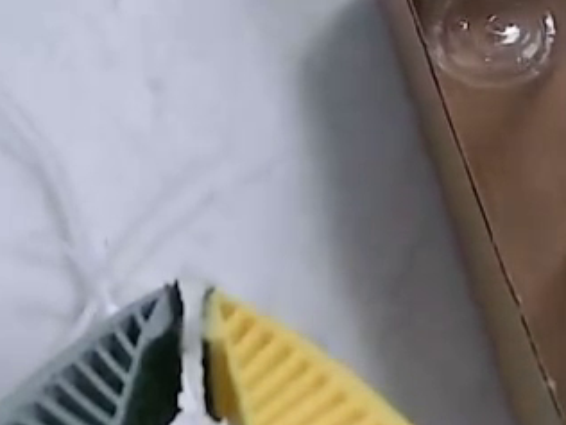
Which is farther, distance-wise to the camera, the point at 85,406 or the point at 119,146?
the point at 119,146

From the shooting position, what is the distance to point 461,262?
0.732 ft

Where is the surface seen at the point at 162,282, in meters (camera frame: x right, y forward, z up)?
(-0.035, 0.231, -0.020)

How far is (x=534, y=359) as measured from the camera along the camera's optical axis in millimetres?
163

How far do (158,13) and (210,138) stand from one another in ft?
0.177

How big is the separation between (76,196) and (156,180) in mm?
26

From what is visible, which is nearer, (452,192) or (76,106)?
(452,192)

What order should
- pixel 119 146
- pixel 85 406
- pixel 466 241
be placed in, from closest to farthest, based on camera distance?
pixel 85 406
pixel 466 241
pixel 119 146

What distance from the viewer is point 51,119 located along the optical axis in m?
0.258

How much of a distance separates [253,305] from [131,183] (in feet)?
0.180

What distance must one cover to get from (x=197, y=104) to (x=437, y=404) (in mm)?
115

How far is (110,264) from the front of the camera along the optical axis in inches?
9.27

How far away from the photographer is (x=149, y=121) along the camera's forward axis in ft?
0.833

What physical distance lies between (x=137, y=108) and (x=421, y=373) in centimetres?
12.0

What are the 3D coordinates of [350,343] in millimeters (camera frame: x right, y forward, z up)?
(18, 219, -35)

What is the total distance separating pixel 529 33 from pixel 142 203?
0.412ft

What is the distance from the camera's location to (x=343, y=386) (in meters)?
0.115

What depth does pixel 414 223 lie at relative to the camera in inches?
9.06

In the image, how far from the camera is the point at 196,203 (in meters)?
0.240

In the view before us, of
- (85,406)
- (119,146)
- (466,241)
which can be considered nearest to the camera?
(85,406)

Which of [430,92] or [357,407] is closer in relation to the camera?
[357,407]

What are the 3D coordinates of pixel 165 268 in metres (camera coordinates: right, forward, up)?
(-0.034, 0.233, -0.016)

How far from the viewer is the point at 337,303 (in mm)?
223
